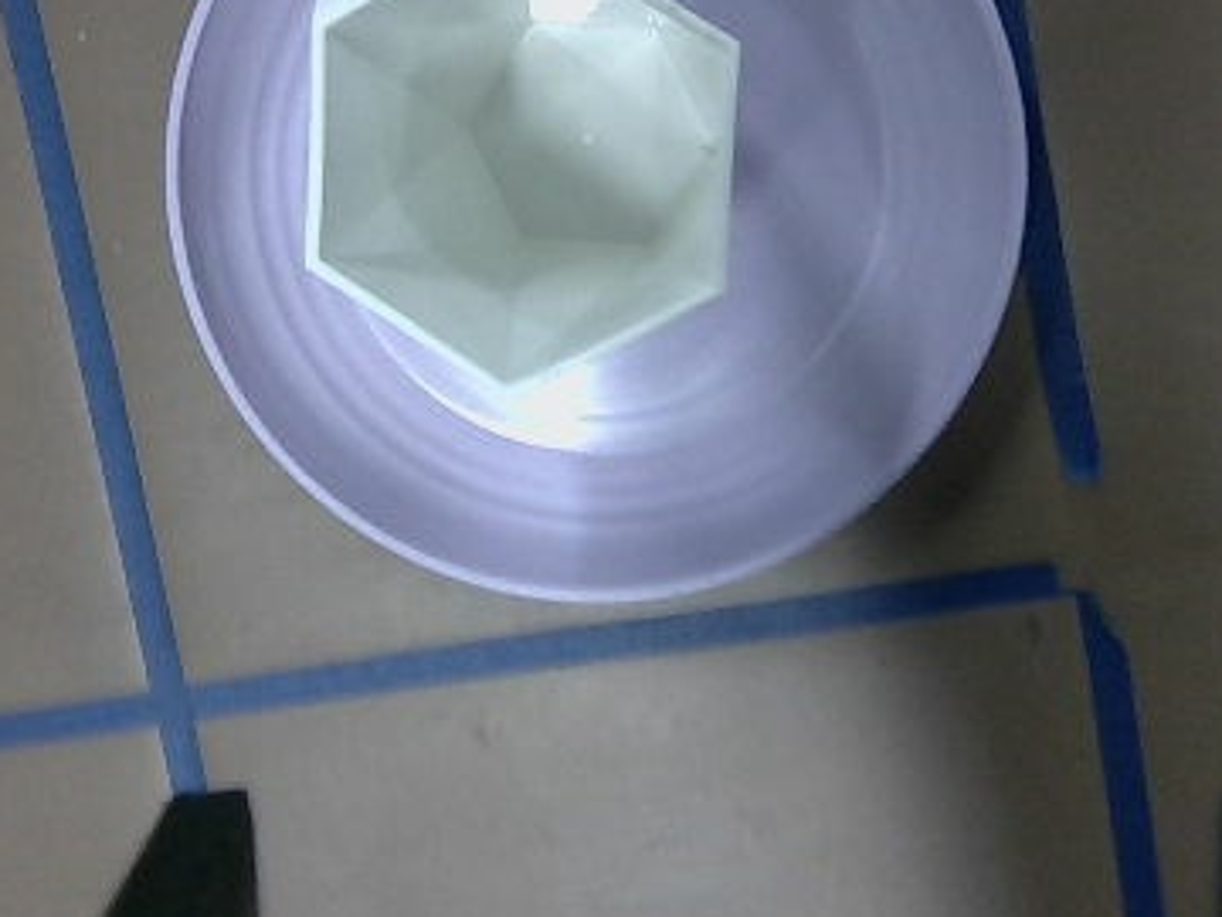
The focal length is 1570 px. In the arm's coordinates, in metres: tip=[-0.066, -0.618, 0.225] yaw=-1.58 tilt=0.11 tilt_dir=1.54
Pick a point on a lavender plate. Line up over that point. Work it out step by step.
Lavender plate: pixel (731, 436)
Spot straight below the gripper: (778, 377)
Offset right in the image ≈ -0.012 m
Offset up in the image ≈ -0.015 m
Image right, in the arm's axes = (cos(yaw), sin(yaw)) = (cos(-1.58), sin(-1.58)) = (-0.009, -1.000)
Image up, in the arm's axes = (-sin(yaw), cos(yaw)) = (1.000, -0.009)
Move = offset right × image right + offset up × image up = -0.012 × (-0.009, -1.000) + (-0.015) × (1.000, -0.009) = (-0.015, 0.012) m
New position = tip + move = (-0.066, -0.618) + (-0.015, 0.012) = (-0.081, -0.606) m
Distance to move = √((-0.015)² + 0.012²) = 0.019 m
Lined up before the move (within 0.02 m)? 0.019 < 0.02, so yes
